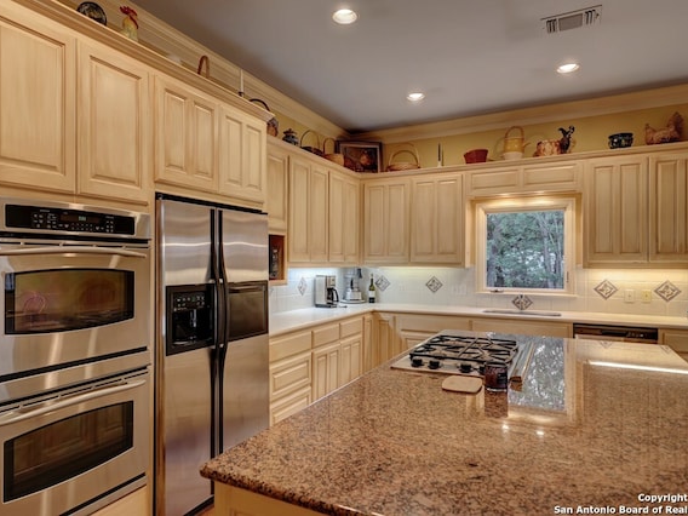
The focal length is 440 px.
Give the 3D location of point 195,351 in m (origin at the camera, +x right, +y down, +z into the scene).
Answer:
(-0.75, 0.48, 2.22)

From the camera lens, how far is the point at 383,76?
3.44 metres

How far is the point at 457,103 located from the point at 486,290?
6.04ft

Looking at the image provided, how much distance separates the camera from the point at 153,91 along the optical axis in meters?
2.06

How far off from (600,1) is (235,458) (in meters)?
2.88

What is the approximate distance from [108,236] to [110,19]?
1.41 m

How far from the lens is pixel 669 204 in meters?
3.57

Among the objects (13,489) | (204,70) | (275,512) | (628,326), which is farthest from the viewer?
(628,326)

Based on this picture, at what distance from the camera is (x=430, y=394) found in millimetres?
1498

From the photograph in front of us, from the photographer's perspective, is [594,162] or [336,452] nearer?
[336,452]

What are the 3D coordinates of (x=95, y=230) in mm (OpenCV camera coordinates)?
(-1008, -111, 1763)

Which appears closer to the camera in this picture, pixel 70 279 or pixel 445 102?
pixel 70 279

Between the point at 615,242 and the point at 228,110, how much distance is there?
3.24 m

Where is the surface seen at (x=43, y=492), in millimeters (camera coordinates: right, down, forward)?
(-1103, 858, 1589)

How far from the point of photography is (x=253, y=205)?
2749 mm

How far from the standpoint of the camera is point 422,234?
14.6 feet

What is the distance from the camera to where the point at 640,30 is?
279 cm

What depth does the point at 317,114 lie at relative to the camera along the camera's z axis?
170 inches

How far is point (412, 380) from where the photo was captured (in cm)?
166

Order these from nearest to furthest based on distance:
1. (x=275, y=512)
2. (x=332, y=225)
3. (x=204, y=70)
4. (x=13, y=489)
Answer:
1. (x=275, y=512)
2. (x=13, y=489)
3. (x=204, y=70)
4. (x=332, y=225)

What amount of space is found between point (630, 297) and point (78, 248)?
13.8 ft

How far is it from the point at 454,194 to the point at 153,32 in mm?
2876

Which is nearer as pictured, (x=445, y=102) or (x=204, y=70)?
(x=204, y=70)
